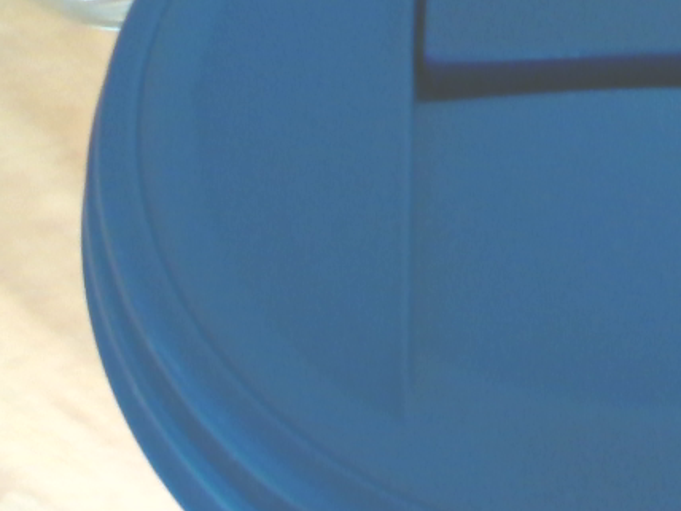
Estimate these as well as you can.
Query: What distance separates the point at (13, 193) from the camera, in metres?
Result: approx. 0.41 m
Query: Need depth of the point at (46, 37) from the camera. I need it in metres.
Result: approx. 0.42 m
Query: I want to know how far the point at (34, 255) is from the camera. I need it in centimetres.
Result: approx. 41 cm
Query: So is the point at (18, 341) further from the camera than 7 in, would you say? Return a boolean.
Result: true
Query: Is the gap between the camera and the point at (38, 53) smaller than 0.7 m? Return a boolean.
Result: true
